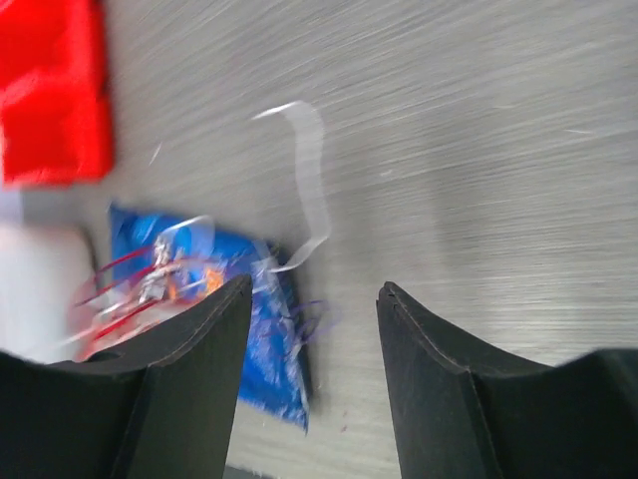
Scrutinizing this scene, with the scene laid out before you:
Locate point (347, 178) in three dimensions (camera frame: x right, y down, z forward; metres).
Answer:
(0.023, -0.052, 0.333)

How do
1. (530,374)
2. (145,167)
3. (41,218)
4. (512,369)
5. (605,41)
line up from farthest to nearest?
(41,218) > (145,167) > (605,41) > (512,369) > (530,374)

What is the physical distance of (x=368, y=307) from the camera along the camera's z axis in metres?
0.331

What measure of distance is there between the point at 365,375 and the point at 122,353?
0.947 ft

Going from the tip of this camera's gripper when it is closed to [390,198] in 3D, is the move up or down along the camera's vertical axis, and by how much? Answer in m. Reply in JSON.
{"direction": "up", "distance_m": 0.051}

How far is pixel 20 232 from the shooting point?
1.652 feet

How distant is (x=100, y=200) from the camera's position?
56.0cm

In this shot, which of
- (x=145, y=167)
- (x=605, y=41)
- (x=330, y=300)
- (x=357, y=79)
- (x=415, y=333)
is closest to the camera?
(x=415, y=333)

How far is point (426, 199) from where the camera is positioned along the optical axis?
0.973 ft

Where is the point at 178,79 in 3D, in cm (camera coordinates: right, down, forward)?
(-16.2, -18.3, 44.4)

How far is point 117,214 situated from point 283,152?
24.1 centimetres

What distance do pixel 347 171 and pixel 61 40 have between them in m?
0.532

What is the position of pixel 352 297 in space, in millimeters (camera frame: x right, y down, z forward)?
(28, 51, 339)

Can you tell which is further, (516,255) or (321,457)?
(321,457)

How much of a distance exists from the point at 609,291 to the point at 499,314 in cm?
6.6

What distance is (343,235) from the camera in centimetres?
33.9

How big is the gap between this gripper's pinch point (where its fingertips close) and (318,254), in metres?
0.205

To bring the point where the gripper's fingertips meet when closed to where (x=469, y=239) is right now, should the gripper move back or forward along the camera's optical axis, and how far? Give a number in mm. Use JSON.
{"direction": "forward", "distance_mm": 132}

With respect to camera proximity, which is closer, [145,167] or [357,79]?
[357,79]

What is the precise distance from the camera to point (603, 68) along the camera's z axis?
0.758 ft

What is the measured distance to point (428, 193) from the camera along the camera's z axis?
295 millimetres

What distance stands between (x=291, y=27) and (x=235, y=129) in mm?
111

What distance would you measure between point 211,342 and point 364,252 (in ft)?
0.793

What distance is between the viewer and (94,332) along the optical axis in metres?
0.557

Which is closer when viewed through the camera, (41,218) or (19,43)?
(19,43)

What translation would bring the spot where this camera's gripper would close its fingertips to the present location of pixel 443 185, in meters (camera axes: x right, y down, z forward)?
(0.094, -0.058, 0.139)

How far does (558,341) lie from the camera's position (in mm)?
254
